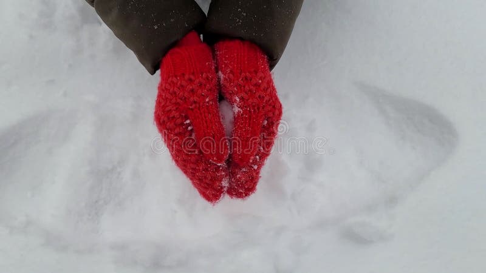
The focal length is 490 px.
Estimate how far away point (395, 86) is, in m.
0.73
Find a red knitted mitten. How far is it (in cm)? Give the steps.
Position in the image: (192, 115)
Edge pixels: (180, 41), (209, 201)
Size in the image = sqrt((209 - 180)^2 + (201 - 41)^2) = 163 px
Physical size: about 20.0 cm
Depth = focal length * physical size / size in the image = 490 * 20.0 / 163 = 60.1 cm
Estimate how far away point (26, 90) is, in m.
0.74
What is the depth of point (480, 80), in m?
0.73
